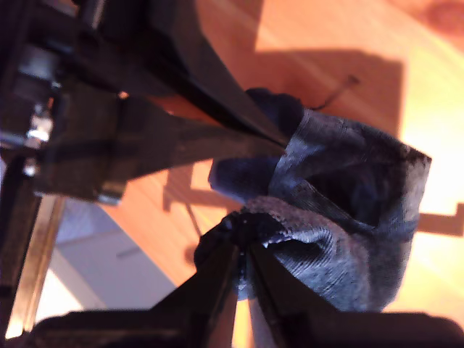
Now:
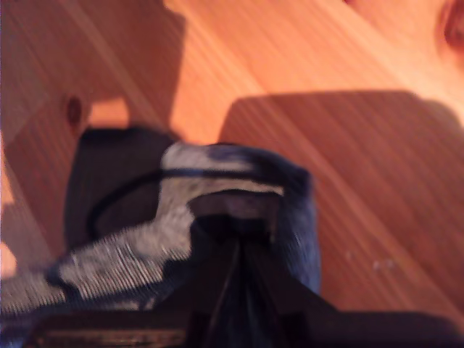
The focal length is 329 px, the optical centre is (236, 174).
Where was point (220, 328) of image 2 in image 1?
on the gripper
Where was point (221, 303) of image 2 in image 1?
on the gripper
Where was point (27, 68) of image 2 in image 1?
out of view
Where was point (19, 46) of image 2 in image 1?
out of view
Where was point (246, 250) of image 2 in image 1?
on the gripper
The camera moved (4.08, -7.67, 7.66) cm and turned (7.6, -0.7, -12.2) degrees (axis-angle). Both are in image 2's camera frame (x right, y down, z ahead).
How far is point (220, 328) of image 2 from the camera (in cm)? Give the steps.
Match in image 1: it moves with the camera, so can't triangulate
Depth by eye ≈ 8.6 cm
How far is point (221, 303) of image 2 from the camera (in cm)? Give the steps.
Match in image 1: it moves with the camera, so can't triangulate
Depth by eye ≈ 8.5 cm
